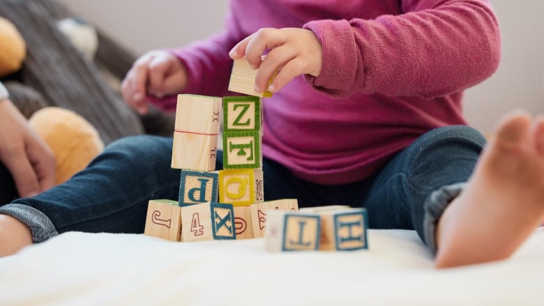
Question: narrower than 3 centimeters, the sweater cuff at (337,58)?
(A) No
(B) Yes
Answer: A

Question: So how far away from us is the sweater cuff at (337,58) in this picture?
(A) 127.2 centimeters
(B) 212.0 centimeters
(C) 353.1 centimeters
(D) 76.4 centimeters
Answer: D

